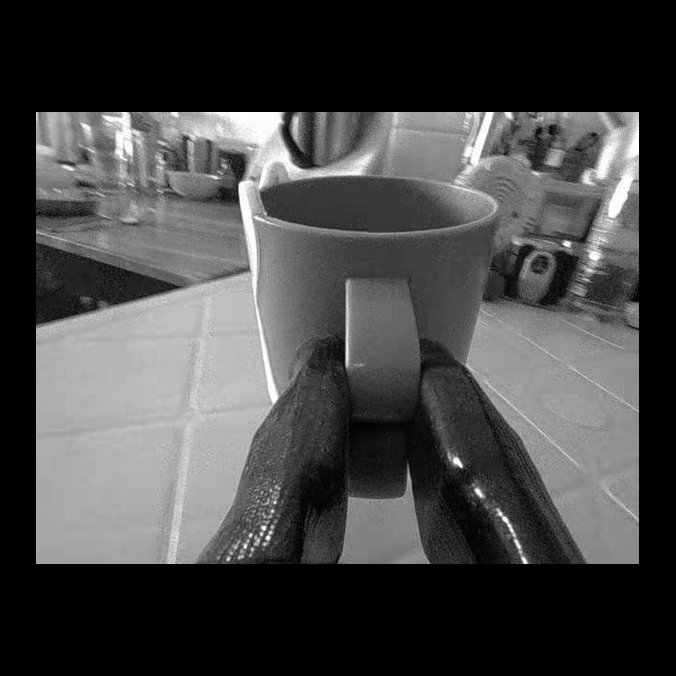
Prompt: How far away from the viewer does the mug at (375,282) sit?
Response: 92mm

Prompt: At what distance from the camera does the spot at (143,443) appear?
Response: 187mm

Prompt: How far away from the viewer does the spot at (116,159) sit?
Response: 969mm

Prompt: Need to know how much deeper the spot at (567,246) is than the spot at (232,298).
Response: 105mm

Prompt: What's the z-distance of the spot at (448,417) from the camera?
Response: 64mm

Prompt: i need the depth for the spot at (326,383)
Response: 70mm

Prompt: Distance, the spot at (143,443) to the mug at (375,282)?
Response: 156mm

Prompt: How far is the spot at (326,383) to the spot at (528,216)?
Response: 582mm

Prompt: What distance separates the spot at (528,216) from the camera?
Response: 548mm

